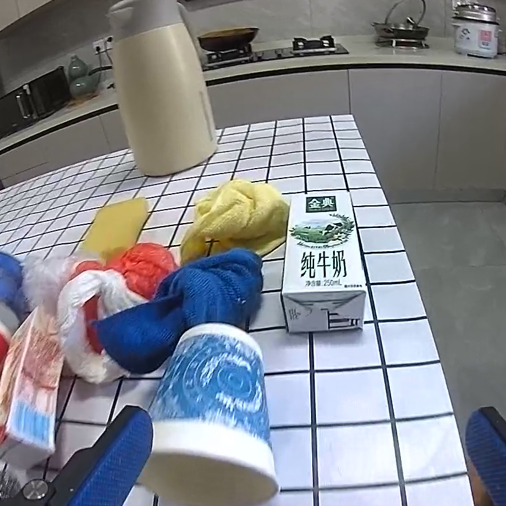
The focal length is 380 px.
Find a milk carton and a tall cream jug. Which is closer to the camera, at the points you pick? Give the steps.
Milk carton: pixel (322, 295), depth ≈ 23.2 cm
Tall cream jug: pixel (162, 96), depth ≈ 40.1 cm
Comparison: 23.2 < 40.1
Closer to the camera: milk carton
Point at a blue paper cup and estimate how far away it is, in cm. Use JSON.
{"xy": [210, 458], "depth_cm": 13.6}
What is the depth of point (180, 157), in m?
0.462
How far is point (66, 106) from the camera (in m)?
1.617
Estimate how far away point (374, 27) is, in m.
1.520
